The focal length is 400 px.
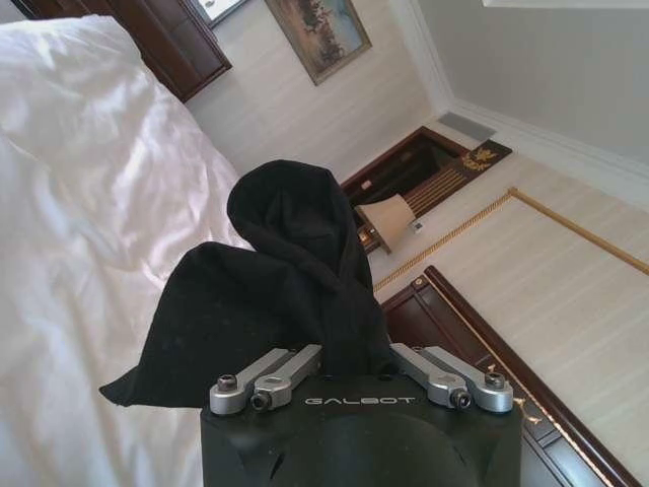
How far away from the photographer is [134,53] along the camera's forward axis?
4.499ft

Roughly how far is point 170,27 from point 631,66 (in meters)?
2.708

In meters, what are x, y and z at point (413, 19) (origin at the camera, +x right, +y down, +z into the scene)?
(0.770, -2.019, 3.495)

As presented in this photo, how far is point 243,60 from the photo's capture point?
10.803 ft

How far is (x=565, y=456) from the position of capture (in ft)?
5.453

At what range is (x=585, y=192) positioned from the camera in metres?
2.501

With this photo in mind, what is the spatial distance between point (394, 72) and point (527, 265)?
226.3 cm

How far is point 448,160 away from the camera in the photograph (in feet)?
12.121

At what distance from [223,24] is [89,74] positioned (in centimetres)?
273.4

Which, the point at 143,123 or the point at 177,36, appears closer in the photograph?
the point at 143,123

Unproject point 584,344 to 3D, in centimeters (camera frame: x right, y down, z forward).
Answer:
(125.2, 46.0, 192.0)

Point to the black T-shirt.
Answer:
(265,305)

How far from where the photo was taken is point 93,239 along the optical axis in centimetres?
48.0

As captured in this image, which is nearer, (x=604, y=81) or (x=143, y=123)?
(x=143, y=123)

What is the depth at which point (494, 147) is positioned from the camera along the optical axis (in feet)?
10.477

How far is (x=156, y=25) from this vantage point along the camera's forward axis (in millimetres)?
2603

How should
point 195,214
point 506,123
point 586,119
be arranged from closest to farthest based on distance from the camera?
1. point 195,214
2. point 586,119
3. point 506,123

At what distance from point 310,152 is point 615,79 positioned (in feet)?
7.932
